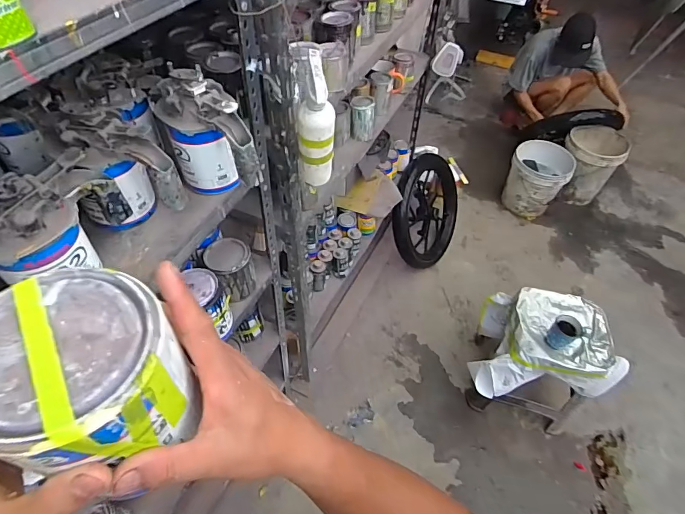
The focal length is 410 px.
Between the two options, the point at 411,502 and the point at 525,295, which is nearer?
the point at 411,502

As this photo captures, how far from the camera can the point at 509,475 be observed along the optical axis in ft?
4.85

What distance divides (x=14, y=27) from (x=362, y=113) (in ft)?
2.87

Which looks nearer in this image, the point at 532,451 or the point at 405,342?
the point at 532,451

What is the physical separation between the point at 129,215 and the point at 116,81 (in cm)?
20.8

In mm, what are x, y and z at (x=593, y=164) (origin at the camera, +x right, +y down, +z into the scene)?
(1284, -475, 2107)

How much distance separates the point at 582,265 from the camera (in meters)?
2.15

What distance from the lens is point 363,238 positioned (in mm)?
1618

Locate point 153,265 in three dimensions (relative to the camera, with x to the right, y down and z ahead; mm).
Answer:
(-280, 12, 610)

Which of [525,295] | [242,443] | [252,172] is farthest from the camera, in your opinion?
[525,295]

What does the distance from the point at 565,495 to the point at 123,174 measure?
1.70 meters

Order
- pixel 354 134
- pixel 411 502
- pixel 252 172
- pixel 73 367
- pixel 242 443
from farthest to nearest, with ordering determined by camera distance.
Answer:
pixel 354 134 → pixel 252 172 → pixel 411 502 → pixel 242 443 → pixel 73 367

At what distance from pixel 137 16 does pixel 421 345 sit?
5.299ft

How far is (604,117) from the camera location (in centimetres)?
223.4

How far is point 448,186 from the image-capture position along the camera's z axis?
206.2 centimetres

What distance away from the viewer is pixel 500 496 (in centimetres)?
143.7

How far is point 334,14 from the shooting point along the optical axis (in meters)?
0.88

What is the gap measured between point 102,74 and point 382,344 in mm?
1449

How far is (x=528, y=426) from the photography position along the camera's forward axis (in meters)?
1.58

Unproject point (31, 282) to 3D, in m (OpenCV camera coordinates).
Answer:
(-0.179, 0.015, 0.236)

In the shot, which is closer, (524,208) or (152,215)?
(152,215)

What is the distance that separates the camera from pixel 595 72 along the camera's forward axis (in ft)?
7.30

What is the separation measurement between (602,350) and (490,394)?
38.2 cm
